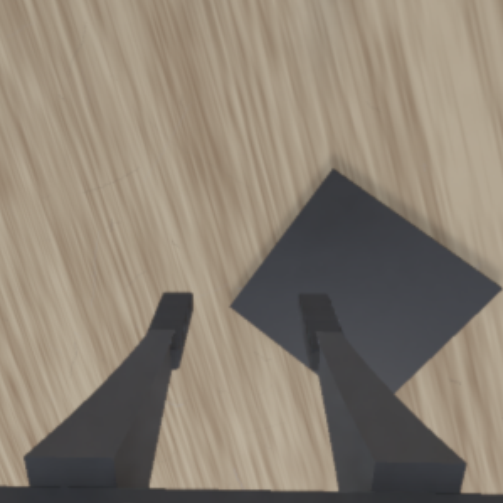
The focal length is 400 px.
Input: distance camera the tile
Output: 17 cm.
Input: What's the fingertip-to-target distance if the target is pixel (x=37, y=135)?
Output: 14 cm.
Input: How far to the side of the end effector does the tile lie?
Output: Right 5 cm.
